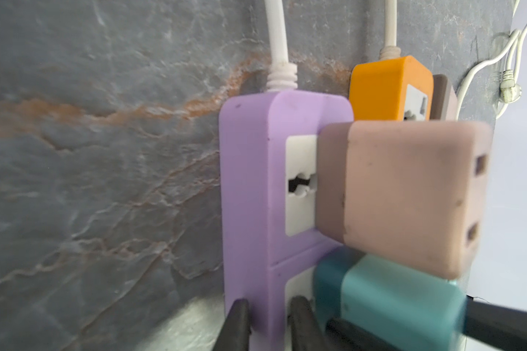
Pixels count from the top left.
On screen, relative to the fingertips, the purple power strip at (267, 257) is higher.
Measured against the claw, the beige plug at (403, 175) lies right.
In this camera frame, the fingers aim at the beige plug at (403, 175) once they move up.
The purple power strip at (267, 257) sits 0.026 m from the gripper's fingertips.
